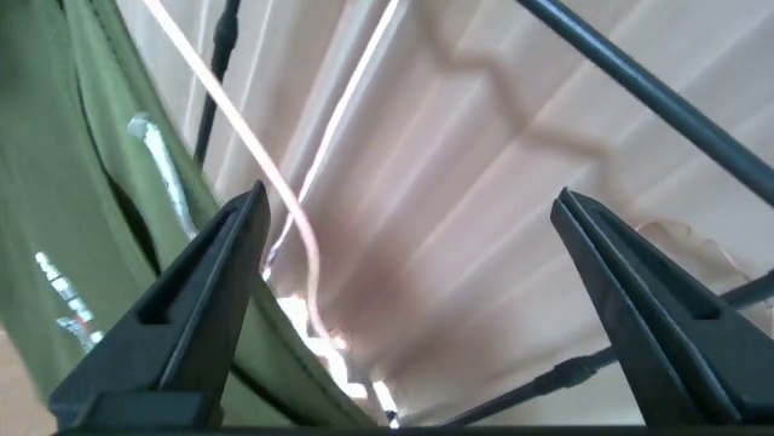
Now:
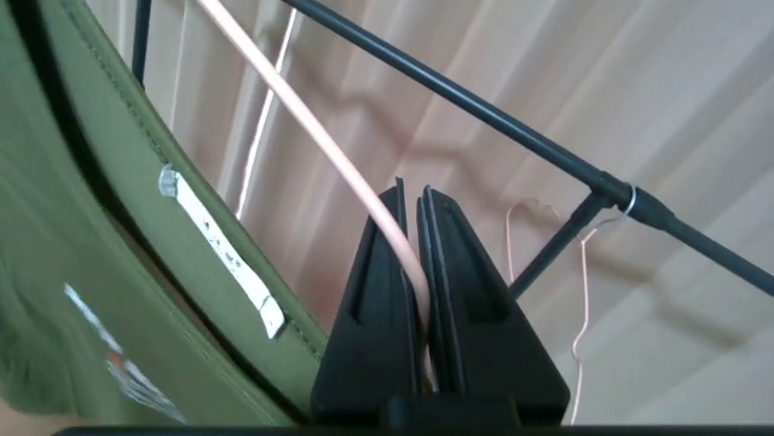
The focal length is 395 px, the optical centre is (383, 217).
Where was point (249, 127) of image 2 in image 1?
[341, 79]
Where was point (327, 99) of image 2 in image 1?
[437, 59]
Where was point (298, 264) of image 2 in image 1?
[368, 234]
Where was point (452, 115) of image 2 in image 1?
[597, 101]
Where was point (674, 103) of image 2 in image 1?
out of view
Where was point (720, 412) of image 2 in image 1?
out of view
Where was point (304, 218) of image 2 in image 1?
[384, 188]
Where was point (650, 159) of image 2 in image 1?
out of view
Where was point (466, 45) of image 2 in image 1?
[645, 13]
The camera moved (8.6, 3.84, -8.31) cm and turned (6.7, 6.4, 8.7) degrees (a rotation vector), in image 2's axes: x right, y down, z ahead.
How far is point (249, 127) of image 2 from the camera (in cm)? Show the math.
In image 1: (341, 79)
Lens distortion: small
Corrected for the turn = (341, 79) rotated by (-6.7, -6.4, -8.7) degrees = (281, 138)
Parallax in x = 281 - 249 = 32 px
Pixels from centre = 281 - 383 = -102 px
Depth = (focal length · move right - pixels from centre · move ahead) / parallax = (395 · 8.6 - (-102) · (-8.31)) / 32 = (3397 - 847.62) / 32 = 2549.38 / 32 = 79.7 cm
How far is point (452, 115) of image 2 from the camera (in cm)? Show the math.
In image 1: (597, 101)
Lens distortion: small
Corrected for the turn = (597, 101) rotated by (-6.7, -6.4, -8.7) degrees = (523, 129)
Parallax in x = 523 - 452 = 71 px
Pixels from centre = 523 - 383 = 140 px
Depth = (focal length · move right - pixels from centre · move ahead) / parallax = (395 · 8.6 - 140 · (-8.31)) / 71 = (3397 - (-1163.4)) / 71 = 4560.4 / 71 = 64.2 cm
